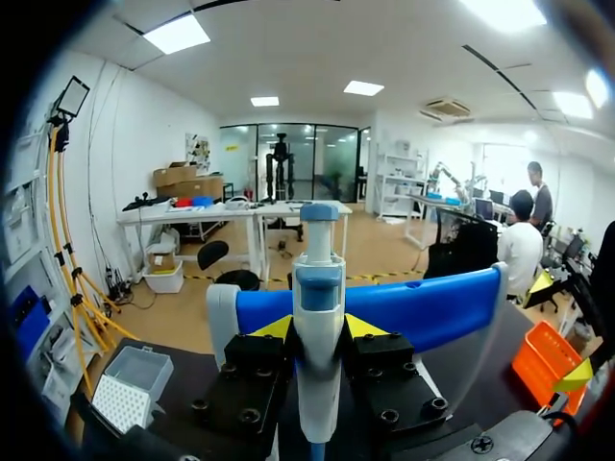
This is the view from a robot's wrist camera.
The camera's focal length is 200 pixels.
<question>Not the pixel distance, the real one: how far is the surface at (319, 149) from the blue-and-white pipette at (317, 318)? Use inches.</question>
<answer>226.9 inches</answer>
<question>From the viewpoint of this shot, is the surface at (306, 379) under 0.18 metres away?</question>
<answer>yes</answer>
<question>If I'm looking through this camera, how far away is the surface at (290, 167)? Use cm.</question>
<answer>288.3 centimetres</answer>
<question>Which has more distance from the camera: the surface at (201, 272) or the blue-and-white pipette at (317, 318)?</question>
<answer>the surface at (201, 272)</answer>
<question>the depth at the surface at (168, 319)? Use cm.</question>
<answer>126.3 centimetres</answer>
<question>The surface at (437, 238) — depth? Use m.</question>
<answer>1.182 metres</answer>
